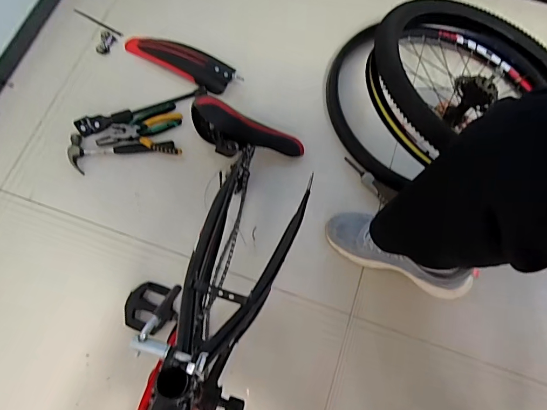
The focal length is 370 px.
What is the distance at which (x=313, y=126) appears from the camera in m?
0.862

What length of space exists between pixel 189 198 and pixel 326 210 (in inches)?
11.63

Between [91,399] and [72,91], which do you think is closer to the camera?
[91,399]

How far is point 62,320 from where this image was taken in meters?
0.722

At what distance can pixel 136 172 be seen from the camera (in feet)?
2.607

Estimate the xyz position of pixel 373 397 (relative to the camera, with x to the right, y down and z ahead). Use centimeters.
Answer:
(19.2, 37.2, 70.6)

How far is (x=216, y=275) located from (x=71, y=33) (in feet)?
2.369

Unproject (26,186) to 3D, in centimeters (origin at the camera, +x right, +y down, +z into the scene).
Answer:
(-53.3, -4.0, 78.9)

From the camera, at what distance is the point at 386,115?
70.0 cm

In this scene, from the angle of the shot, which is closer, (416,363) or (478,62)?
(416,363)

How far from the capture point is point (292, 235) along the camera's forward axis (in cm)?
54.7

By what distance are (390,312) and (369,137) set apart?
403 millimetres

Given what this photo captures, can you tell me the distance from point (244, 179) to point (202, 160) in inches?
4.91

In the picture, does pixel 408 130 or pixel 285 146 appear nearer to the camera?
pixel 408 130

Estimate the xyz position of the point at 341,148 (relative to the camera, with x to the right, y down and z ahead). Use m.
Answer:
(0.155, -0.130, 0.835)

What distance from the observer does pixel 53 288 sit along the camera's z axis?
744mm

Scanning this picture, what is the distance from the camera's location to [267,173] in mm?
822

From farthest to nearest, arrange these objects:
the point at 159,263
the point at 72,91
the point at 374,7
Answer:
the point at 374,7, the point at 72,91, the point at 159,263

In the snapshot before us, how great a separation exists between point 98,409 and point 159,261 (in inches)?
11.37

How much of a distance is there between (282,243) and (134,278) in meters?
0.386

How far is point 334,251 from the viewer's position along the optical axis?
0.765 metres

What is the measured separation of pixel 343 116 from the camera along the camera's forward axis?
0.885 meters

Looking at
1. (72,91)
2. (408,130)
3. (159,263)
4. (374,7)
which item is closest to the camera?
(408,130)
